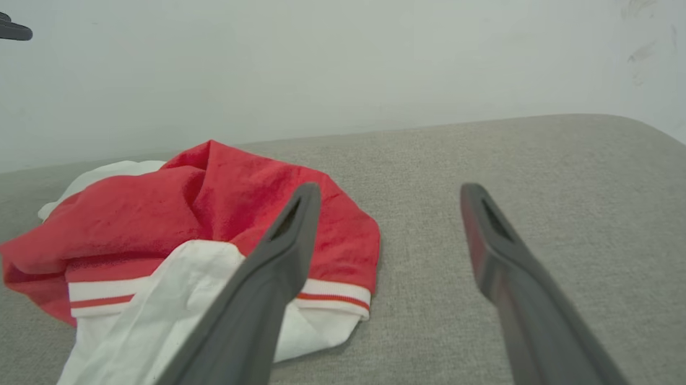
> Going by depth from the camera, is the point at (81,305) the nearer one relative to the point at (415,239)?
Yes.
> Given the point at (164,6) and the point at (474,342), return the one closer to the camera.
The point at (474,342).
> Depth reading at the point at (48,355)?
0.228 m.
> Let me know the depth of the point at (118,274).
0.203 m.
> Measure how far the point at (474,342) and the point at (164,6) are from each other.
0.598 m.
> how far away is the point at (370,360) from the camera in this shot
0.193 m.
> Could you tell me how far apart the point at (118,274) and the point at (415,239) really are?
0.181 m.
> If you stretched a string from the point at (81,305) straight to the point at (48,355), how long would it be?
0.063 m.
